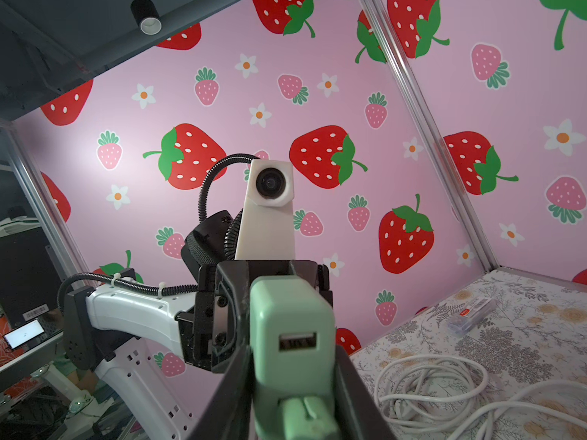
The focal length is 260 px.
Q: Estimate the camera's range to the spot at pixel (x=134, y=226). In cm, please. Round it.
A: I'd say 70 cm.
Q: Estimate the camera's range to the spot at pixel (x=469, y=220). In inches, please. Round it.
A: 29 in.
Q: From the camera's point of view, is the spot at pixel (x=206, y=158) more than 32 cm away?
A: Yes
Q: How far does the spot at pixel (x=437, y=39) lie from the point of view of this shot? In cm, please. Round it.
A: It's about 60 cm away.
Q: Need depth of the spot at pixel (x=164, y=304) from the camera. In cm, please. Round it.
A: The spot at pixel (x=164, y=304) sits about 32 cm away.
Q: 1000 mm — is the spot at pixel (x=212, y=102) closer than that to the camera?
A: Yes
